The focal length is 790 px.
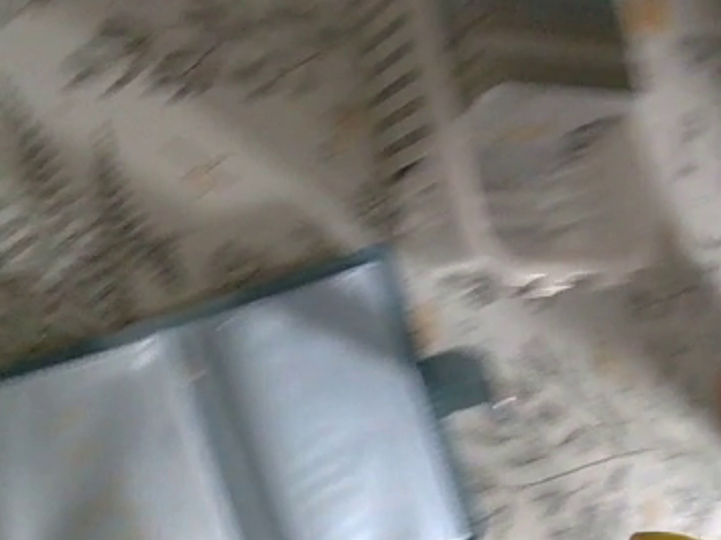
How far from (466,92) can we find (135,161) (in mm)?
100

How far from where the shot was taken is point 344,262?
253 mm

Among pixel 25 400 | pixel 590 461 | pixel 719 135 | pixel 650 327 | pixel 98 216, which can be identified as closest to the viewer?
pixel 25 400

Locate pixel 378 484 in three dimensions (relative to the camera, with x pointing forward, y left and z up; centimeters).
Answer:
(23.5, -0.6, -6.4)

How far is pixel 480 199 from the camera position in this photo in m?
0.241

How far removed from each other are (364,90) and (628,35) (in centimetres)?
10.0

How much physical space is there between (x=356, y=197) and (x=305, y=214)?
0.072 ft

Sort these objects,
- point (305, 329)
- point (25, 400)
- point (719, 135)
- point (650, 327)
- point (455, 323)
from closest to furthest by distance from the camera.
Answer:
point (25, 400) < point (305, 329) < point (455, 323) < point (650, 327) < point (719, 135)

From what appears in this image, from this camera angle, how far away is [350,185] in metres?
0.265

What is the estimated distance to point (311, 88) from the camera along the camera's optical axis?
0.869 ft

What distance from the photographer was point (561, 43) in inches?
10.23

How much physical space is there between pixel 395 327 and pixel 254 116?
0.079 meters

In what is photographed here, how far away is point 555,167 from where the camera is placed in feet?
1.029

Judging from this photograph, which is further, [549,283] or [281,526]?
[549,283]

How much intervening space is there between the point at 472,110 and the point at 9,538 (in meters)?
0.169

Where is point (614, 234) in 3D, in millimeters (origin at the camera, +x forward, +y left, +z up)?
(302, -98, 14)

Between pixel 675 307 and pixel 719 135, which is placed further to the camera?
pixel 719 135

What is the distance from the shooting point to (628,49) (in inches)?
11.23

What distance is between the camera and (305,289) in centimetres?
23.6

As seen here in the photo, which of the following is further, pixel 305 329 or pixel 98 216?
pixel 305 329

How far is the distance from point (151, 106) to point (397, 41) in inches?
3.39

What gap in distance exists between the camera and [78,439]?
185mm

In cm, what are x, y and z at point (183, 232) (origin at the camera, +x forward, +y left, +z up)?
(22.5, 4.9, 1.0)
